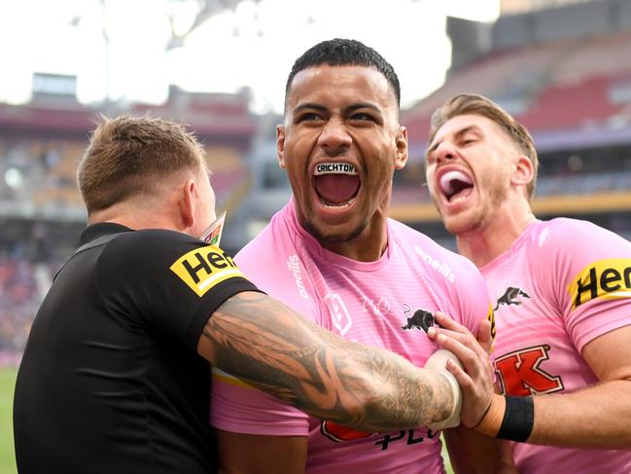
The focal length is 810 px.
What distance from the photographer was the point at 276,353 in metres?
2.17

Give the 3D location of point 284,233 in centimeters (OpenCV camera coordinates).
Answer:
(-11, -1, 276)

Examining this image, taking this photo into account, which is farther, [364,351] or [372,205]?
[372,205]

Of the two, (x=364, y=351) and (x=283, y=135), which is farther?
(x=283, y=135)

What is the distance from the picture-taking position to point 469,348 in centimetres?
261

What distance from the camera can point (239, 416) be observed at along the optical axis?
2342 mm

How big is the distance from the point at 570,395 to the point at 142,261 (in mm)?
1555

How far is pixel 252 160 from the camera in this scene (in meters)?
40.4

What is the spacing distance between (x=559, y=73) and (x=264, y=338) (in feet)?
119

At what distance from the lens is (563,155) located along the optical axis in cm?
3306

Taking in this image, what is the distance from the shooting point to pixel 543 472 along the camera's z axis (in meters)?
3.04

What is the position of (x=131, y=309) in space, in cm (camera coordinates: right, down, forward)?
(-51, 20, 225)

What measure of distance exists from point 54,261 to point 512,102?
20.6 metres

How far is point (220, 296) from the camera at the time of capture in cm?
218

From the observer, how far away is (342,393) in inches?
86.2

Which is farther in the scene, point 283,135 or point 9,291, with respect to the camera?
point 9,291

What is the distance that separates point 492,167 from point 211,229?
1469 millimetres

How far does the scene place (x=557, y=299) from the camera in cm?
307

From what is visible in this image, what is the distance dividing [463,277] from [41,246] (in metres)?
34.3

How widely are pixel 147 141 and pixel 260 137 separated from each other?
3800 centimetres

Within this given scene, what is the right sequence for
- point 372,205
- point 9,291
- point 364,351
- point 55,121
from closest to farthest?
point 364,351 < point 372,205 < point 9,291 < point 55,121

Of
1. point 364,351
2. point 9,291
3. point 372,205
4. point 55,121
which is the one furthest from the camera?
point 55,121

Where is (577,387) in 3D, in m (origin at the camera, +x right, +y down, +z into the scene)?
(0.97, 0.56, 3.02)
